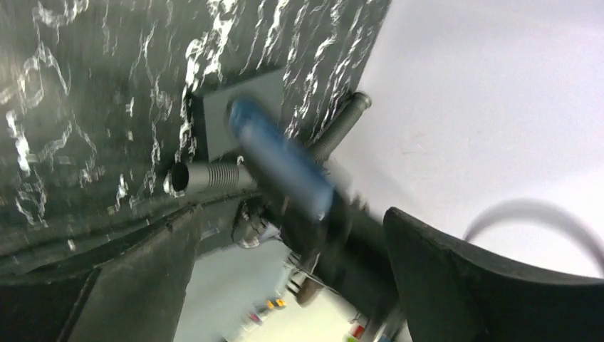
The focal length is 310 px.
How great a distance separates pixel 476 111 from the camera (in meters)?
0.697

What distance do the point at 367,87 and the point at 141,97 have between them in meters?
0.620

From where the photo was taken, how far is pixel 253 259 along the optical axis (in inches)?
30.60

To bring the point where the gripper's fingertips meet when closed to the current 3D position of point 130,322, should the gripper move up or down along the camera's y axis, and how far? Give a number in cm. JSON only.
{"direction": "down", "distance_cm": 2.4}

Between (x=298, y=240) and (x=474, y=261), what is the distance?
6.47 inches

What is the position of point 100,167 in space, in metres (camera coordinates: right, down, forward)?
(-0.216, -0.007, 0.336)

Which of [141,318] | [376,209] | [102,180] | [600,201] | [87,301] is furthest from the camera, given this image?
[376,209]

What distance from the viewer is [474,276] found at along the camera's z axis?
0.074 m

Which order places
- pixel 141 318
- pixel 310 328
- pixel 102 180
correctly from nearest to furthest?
pixel 141 318, pixel 102 180, pixel 310 328

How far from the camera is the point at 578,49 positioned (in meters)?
0.594

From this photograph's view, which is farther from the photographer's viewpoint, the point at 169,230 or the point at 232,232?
the point at 232,232

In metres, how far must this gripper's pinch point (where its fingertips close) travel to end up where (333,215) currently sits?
0.072

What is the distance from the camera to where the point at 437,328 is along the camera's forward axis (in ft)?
0.303

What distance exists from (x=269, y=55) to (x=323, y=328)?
1.698 metres

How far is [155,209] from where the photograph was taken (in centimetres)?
42.2

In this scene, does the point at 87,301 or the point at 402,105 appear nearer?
the point at 87,301

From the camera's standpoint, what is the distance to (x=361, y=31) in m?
0.680

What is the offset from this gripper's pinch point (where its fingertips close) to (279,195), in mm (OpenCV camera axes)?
(-10, -2, 75)

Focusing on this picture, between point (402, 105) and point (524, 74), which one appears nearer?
point (524, 74)

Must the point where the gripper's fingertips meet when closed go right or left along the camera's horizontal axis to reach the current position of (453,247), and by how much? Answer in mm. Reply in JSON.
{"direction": "right", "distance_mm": 49}

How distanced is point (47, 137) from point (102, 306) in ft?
0.938

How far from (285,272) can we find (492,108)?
0.759m

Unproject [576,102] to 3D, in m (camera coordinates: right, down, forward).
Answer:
(0.558, -0.142, 0.605)

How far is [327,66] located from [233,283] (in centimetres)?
54.7

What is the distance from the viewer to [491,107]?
0.680 metres

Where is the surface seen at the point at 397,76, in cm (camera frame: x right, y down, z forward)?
(25.7, -24.6, 77.6)

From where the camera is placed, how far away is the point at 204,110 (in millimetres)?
387
